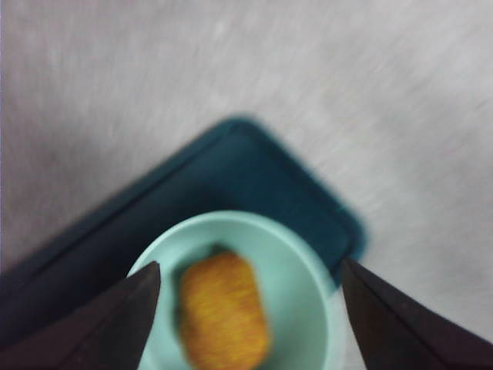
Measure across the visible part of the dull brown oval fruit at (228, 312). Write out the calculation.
Real size ≈ 5.2 cm
Edges: (179, 325), (260, 305)
Size in pixels = sqrt((260 - 179)^2 + (325 - 305)^2) = 83 px
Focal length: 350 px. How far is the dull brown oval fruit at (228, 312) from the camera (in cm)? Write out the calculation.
Depth = focal length * real size / size in pixels = 350 * 5.2 / 83 = 21.9 cm
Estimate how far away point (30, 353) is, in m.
0.071
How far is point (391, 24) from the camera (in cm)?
41.7
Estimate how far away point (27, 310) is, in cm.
21.6
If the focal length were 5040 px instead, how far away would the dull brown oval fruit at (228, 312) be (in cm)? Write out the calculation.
Depth = focal length * real size / size in pixels = 5040 * 5.2 / 83 = 315.8 cm
